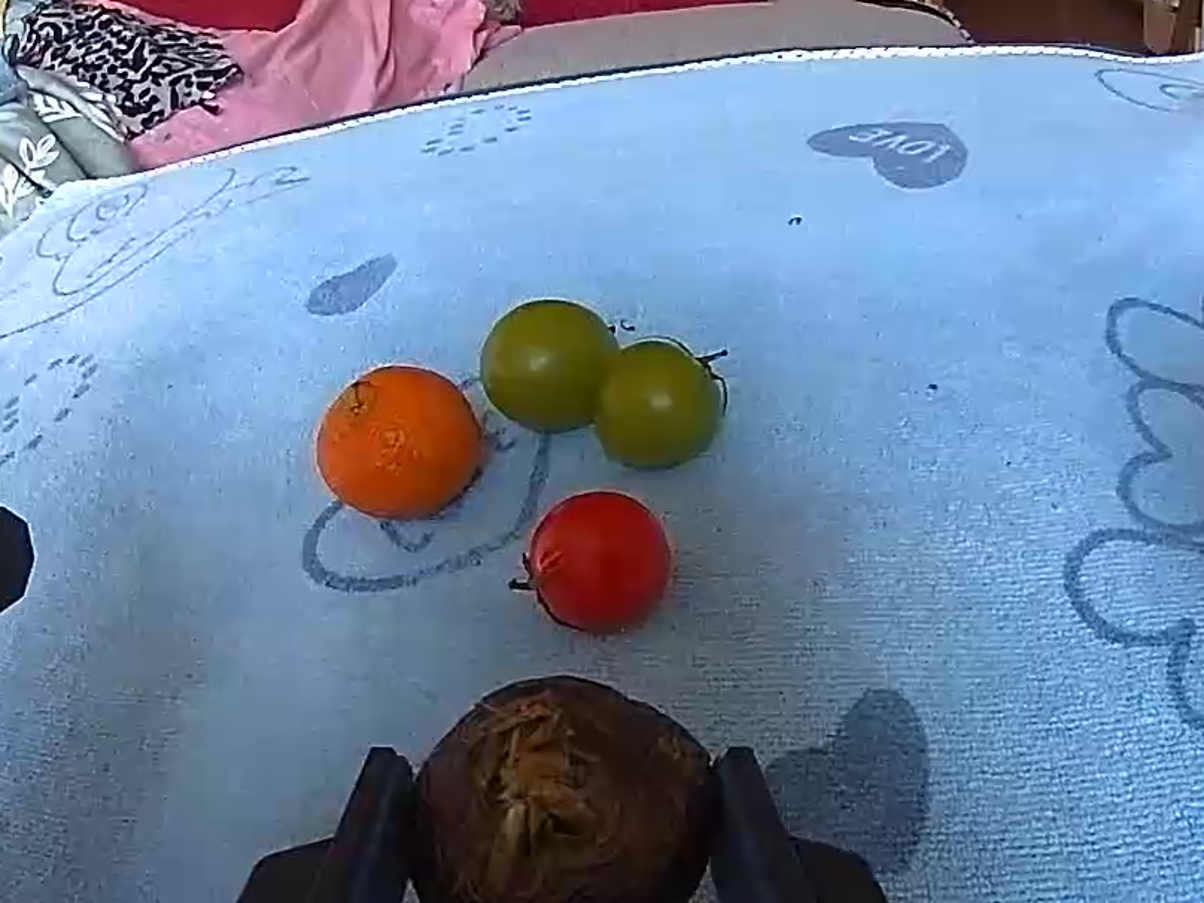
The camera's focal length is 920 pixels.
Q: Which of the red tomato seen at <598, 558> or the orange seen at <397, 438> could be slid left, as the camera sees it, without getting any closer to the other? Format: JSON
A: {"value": "the orange"}
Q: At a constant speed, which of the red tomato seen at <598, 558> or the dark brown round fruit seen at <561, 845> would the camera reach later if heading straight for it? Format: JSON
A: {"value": "the red tomato"}
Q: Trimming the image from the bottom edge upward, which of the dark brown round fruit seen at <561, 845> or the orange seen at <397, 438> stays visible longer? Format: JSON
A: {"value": "the orange"}
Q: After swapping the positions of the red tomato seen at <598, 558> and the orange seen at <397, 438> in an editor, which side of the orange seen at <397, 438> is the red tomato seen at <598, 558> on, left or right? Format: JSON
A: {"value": "left"}
